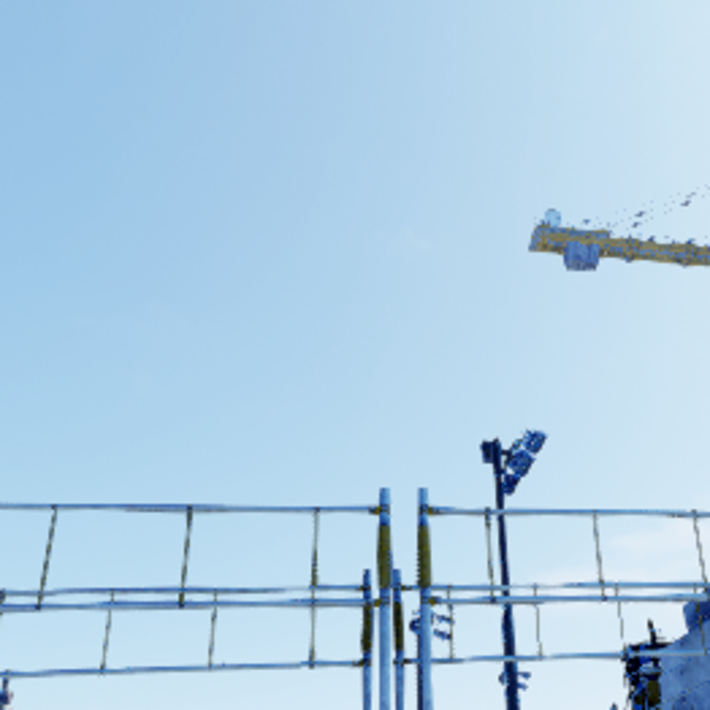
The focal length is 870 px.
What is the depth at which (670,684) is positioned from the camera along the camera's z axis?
11788 millimetres

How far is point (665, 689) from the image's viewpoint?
12.0 m

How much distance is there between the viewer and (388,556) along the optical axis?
4.50 m

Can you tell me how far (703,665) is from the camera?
10.8 meters

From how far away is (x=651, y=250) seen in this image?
74947 mm
